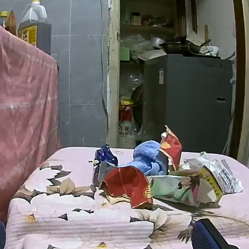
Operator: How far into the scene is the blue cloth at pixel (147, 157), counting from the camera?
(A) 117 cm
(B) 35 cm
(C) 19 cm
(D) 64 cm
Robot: B
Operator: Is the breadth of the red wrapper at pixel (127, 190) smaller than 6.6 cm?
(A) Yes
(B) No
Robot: A
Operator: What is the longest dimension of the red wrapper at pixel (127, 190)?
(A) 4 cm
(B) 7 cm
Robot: B
